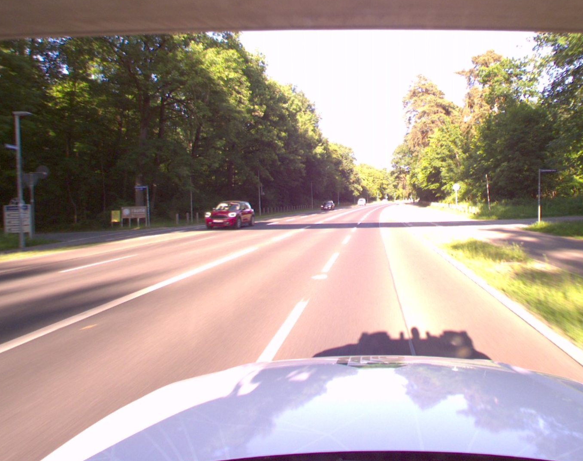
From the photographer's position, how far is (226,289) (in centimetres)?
785

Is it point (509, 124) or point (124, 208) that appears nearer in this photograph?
point (124, 208)

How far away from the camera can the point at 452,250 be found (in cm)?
1164

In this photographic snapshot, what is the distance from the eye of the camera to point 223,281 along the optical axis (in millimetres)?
8445

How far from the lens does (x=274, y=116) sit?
4532 centimetres

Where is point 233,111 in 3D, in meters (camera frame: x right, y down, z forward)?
(-3.97, -8.63, 31.13)

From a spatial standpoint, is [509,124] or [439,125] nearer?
[509,124]

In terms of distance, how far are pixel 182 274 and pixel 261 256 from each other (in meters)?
3.12

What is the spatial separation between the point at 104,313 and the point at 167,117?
141 ft

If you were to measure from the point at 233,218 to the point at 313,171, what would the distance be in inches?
1945

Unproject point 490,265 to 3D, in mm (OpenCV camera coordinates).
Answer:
(4486, 795, 8803)

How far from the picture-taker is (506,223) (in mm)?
22751

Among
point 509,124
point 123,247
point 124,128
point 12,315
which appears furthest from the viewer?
point 124,128

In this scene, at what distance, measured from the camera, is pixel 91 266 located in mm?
11198

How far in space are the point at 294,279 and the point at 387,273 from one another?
1934 mm

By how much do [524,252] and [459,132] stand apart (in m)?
47.5

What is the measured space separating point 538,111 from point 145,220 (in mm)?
32014

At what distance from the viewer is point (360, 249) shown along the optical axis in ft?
43.0

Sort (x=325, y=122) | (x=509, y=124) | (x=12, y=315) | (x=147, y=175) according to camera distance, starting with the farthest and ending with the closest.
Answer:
1. (x=325, y=122)
2. (x=509, y=124)
3. (x=147, y=175)
4. (x=12, y=315)

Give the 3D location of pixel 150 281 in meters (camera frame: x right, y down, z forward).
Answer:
(-2.62, 0.95, 8.78)

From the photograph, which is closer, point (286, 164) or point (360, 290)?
point (360, 290)

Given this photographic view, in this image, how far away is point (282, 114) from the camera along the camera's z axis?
159 ft

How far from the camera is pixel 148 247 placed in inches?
612
